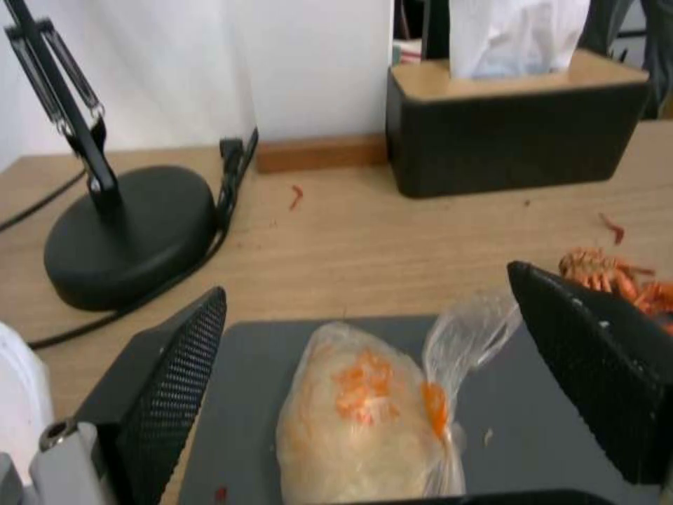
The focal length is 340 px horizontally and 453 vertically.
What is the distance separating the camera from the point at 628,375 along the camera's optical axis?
7.4 centimetres

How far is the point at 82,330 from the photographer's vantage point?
0.863ft

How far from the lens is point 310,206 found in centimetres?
35.2

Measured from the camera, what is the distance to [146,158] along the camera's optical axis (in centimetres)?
42.5

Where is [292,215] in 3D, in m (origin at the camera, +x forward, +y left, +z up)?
(0.343, 0.044, 0.030)

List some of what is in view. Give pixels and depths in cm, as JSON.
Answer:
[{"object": "black tissue box", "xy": [515, 133], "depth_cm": 32.0}]

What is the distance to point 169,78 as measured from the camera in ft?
1.305

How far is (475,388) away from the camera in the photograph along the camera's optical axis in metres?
0.217

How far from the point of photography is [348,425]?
0.147 metres

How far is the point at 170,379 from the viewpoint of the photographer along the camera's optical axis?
0.282 feet

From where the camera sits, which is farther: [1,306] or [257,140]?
[257,140]

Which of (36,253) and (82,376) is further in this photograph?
(36,253)

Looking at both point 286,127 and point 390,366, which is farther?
point 286,127

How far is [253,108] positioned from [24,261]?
0.836 ft

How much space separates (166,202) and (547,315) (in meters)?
0.322

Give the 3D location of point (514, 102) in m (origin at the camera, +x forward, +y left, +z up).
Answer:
(0.304, -0.159, 0.103)

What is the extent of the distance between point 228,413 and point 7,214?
1.129 feet

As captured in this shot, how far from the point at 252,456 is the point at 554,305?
170mm
